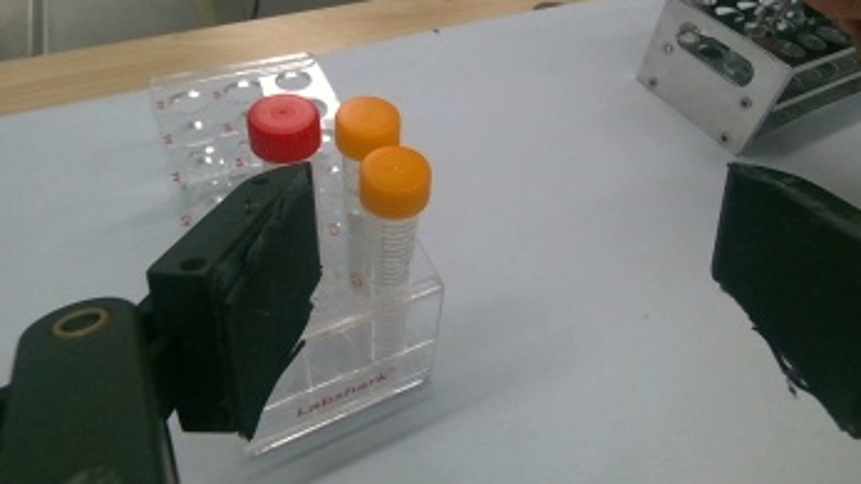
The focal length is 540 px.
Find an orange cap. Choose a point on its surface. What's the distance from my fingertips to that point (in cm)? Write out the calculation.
Where the fingertips would meet: at (509, 195), depth ≈ 11.2 cm
Orange cap: at (393, 170), depth ≈ 15.4 cm
Forward = object depth - fingertip depth = 15.4 - 11.2 = 4.2 cm
Right of the fingertips ≈ -2.9 cm
Down from the fingertips ≈ -0.7 cm
Distance = √(forward² + right² + down²) = √(4.2² + (-2.9)² + (-0.7)²) = 5.2 cm
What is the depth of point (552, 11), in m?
0.492
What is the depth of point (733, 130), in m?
0.367
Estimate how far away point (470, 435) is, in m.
0.222
